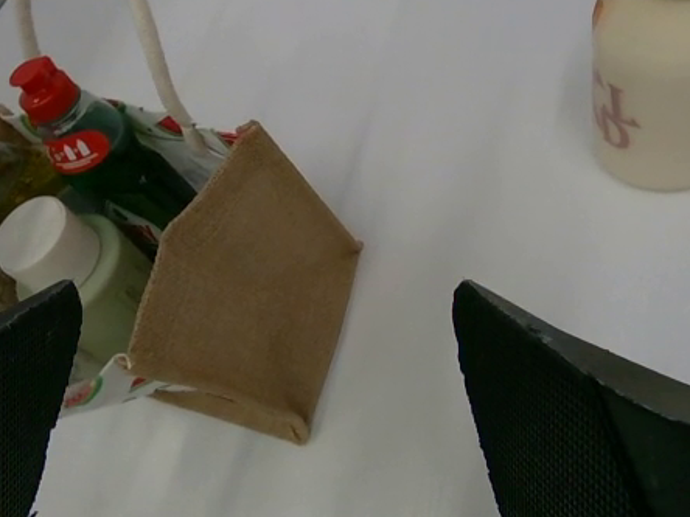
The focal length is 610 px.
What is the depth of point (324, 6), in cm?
57.1
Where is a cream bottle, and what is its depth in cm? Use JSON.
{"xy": [686, 25], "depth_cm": 26.8}
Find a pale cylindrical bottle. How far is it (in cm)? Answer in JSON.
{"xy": [47, 246], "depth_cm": 31.5}
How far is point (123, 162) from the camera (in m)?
0.34
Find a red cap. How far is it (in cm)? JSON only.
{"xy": [50, 95], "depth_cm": 31.6}
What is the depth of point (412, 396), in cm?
35.7
